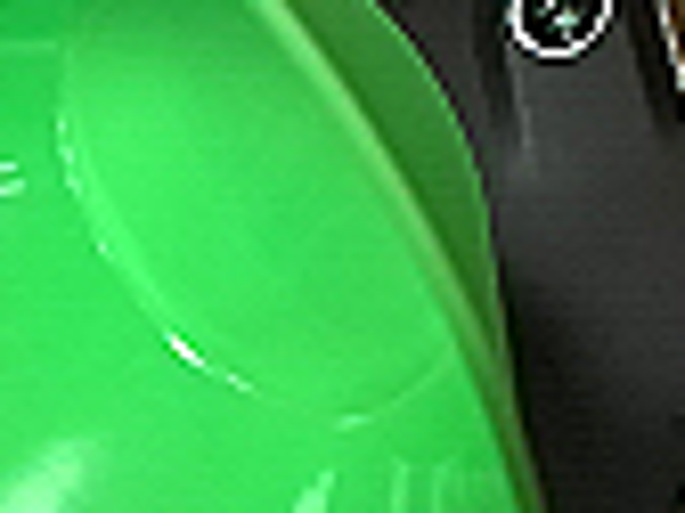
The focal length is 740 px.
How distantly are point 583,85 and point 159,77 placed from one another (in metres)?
0.330

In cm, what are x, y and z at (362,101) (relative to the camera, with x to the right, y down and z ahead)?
(0.3, -2.0, 9.5)

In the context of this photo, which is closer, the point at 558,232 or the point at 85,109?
the point at 85,109

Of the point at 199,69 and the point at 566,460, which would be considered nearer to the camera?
the point at 199,69

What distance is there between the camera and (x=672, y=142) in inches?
16.83

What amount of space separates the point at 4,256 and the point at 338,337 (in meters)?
0.091

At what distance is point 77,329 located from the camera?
7.66 inches

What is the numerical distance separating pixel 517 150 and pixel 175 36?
307 mm

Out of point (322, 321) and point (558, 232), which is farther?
point (558, 232)

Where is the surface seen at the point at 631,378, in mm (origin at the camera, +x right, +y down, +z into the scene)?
(162, 69, 411)

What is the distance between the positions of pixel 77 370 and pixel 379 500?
86 millimetres

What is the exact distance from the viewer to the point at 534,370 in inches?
16.58

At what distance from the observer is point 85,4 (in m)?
0.172

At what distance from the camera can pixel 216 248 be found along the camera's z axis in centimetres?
18.3

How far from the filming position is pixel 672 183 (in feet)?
1.388

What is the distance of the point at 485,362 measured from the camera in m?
0.094

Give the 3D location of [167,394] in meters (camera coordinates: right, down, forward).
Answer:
(-0.046, 0.037, 0.195)

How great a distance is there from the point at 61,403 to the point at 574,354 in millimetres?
304

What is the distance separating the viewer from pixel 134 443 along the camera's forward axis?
192mm

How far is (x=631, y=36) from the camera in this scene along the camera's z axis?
1.443 feet

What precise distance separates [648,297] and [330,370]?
11.49 inches
